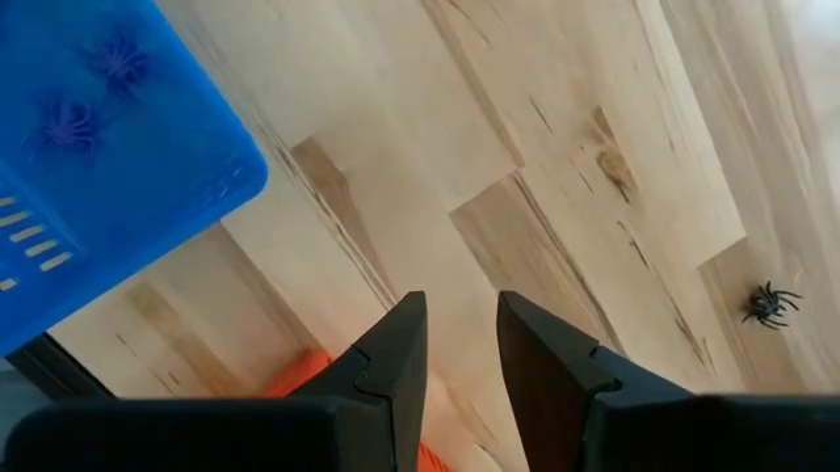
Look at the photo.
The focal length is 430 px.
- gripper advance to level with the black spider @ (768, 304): 11.9 cm
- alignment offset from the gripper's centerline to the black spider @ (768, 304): right by 18.7 cm, then down by 6.7 cm
